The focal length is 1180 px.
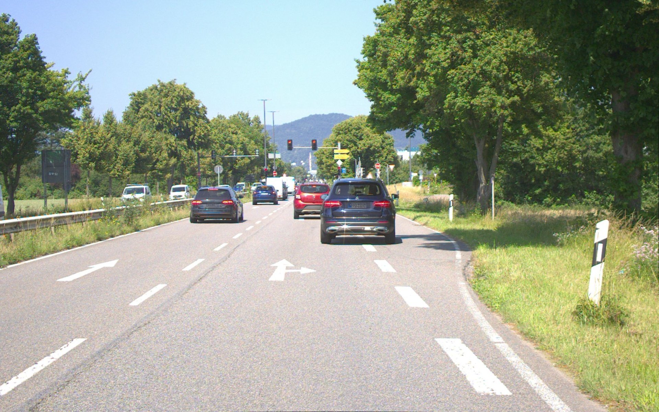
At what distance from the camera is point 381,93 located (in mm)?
66771

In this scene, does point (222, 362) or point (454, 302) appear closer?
point (222, 362)

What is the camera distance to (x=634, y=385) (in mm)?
8628

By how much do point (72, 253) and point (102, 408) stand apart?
1831 centimetres

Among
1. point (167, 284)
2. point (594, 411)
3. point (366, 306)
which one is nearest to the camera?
point (594, 411)

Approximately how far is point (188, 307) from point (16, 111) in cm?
5696

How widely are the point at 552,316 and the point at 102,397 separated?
594cm

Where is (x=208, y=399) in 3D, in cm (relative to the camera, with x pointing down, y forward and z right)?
(139, 831, -84)

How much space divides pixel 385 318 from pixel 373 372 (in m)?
3.87

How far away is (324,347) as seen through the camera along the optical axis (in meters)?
10.9

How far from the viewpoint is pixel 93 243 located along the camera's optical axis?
28.9m

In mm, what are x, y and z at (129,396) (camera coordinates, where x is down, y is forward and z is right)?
(1376, 8358, -1409)

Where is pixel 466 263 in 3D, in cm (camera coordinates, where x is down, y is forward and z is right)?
(118, 2270, 269)

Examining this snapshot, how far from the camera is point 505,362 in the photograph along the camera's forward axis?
10.1 meters

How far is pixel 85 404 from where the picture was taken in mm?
8256

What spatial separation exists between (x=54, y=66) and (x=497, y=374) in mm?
69102

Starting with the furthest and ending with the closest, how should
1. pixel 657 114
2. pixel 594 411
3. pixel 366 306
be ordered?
1. pixel 657 114
2. pixel 366 306
3. pixel 594 411

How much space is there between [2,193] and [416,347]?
118 ft

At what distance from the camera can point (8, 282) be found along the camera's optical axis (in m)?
18.1

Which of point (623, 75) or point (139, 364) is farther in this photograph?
point (623, 75)

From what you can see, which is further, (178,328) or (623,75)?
(623,75)

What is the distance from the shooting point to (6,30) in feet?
231

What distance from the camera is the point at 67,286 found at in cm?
1757
